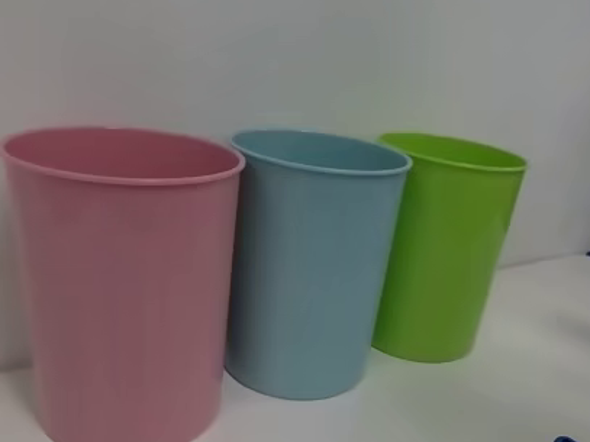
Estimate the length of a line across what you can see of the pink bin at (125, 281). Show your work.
Real size ≈ 14.3 cm
Opposite edges: (25, 292), (228, 292)
Size in pixels = 228 - 25 = 203 px
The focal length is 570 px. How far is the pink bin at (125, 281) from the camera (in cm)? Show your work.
Distance = focal length · real size / size in pixels = 570 · 14.3 / 203 = 40.2 cm
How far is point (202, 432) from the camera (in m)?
0.480
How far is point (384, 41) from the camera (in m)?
0.626
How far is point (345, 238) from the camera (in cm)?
47.9
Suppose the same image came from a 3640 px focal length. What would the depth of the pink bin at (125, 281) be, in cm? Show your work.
Distance = focal length · real size / size in pixels = 3640 · 14.3 / 203 = 256.4 cm
